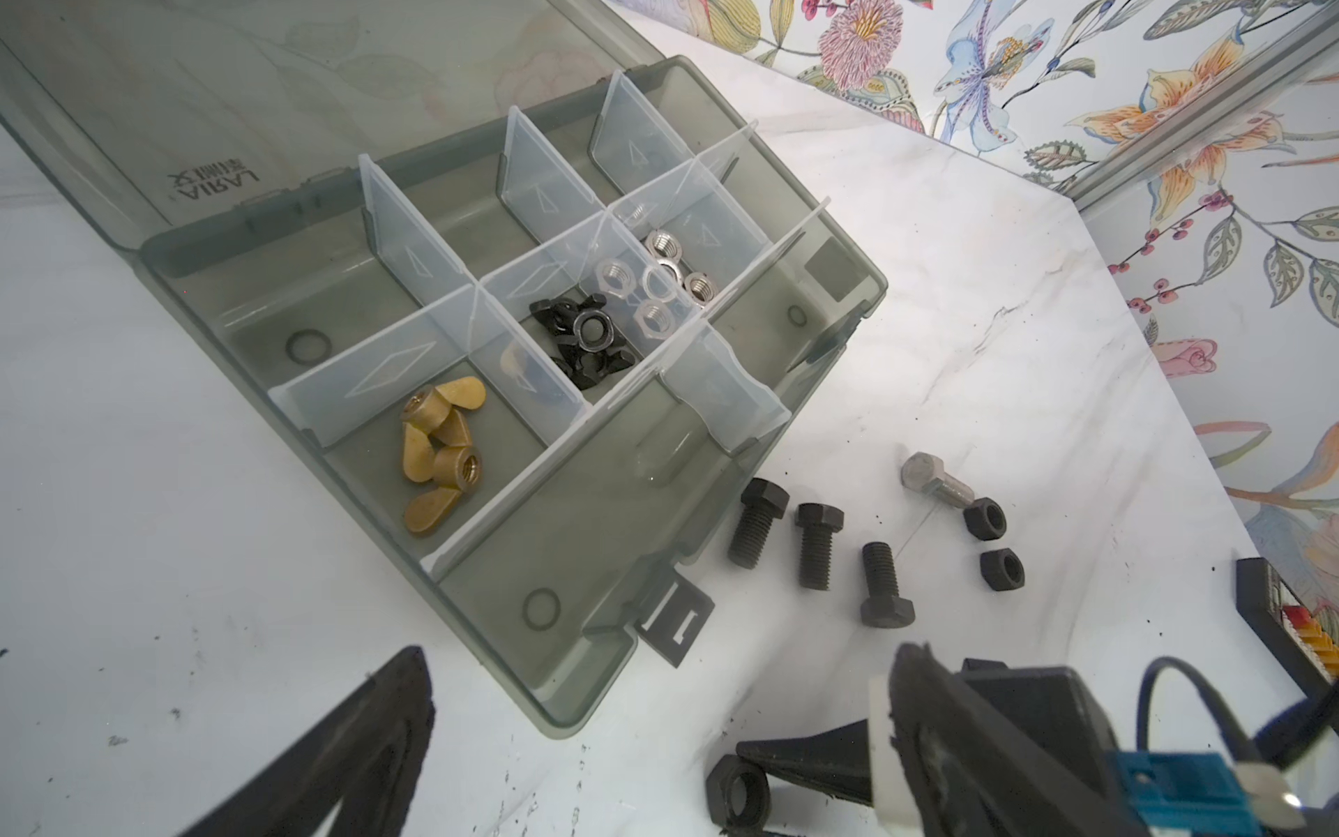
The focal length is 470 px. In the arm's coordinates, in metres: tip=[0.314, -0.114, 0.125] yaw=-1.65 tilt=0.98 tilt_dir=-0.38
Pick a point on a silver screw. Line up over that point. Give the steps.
Silver screw: at (923, 469)
Where the gripper would land: (545, 664)
Gap right in the image ≈ 0.231 m
Gap up in the image ≈ 0.102 m
Image right, in the arm's axes = (cos(yaw), sin(yaw)) = (cos(-1.65), sin(-1.65)) = (-0.079, -0.997)
Image up, in the arm's axes = (-sin(yaw), cos(yaw)) = (0.997, -0.079)
Move = gap right × image right + gap up × image up = 0.231 × (-0.079, -0.997) + 0.102 × (0.997, -0.079) = (0.083, -0.238) m
Goal = tip + move = (0.314, -0.114) + (0.083, -0.238) = (0.397, -0.352) m
Distance to move = √(0.083² + (-0.238)²) = 0.252 m
Lined up before moving (within 0.02 m)? 0.252 ≥ 0.02, so no
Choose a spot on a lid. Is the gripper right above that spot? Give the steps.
Lid: at (178, 109)
Where the gripper would land: (545, 664)
Gap right in the image ≈ -0.181 m
Gap up in the image ≈ 0.205 m
Image right, in the arm's axes = (cos(yaw), sin(yaw)) = (cos(-1.65), sin(-1.65)) = (-0.079, -0.997)
Image up, in the arm's axes = (-sin(yaw), cos(yaw)) = (0.997, -0.079)
Move = gap right × image right + gap up × image up = -0.181 × (-0.079, -0.997) + 0.205 × (0.997, -0.079) = (0.219, 0.164) m
Goal = tip + move = (0.314, -0.114) + (0.219, 0.164) = (0.533, 0.050) m
Distance to move = √(0.219² + 0.164²) = 0.274 m
Lined up (within 0.02 m)? 0.274 ≥ 0.02, so no
